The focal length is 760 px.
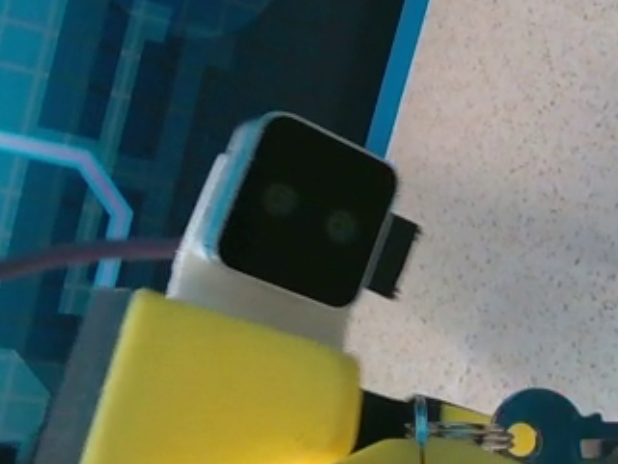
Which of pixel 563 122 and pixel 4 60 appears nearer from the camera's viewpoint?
pixel 563 122

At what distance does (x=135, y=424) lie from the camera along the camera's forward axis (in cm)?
10.7

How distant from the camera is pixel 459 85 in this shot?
597mm

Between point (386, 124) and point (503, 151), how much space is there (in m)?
0.240

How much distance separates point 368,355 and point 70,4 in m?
0.399

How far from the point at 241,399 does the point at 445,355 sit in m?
0.448

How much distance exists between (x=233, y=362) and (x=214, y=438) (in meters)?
0.010

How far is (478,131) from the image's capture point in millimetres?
553

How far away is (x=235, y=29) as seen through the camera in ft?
2.362

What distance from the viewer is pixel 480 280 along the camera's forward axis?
1.679 feet

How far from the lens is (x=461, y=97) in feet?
1.935

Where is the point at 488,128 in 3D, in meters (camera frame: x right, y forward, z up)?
(0.132, 0.542, 0.077)

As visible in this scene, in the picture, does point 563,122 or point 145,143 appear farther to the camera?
point 145,143

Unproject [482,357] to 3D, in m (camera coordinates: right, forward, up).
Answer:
(0.115, 0.491, -0.083)

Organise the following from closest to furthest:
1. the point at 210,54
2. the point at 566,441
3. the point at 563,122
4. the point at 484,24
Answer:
the point at 566,441
the point at 563,122
the point at 484,24
the point at 210,54

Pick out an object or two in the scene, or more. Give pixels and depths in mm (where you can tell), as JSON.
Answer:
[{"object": "thin metal ring", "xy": [461, 434]}, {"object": "small key", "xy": [570, 436], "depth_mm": 135}]

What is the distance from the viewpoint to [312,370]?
0.350 feet

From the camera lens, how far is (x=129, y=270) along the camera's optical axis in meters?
0.740
